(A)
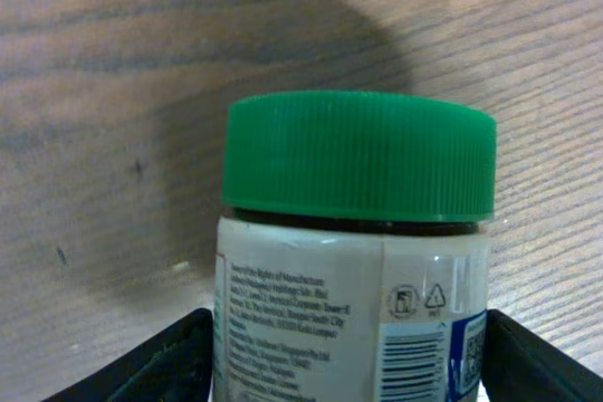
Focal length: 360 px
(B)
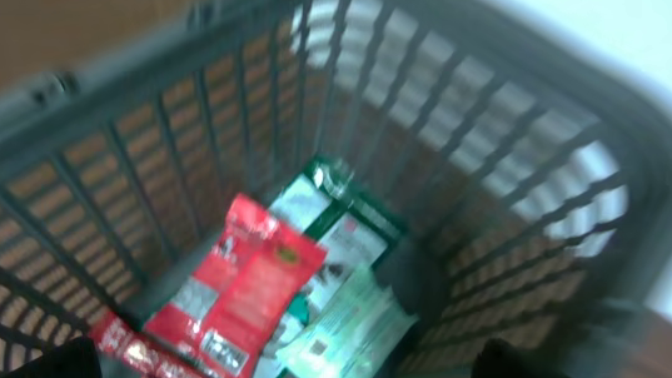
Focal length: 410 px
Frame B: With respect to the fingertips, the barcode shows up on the left side of the frame.
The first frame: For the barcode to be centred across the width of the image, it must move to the left.
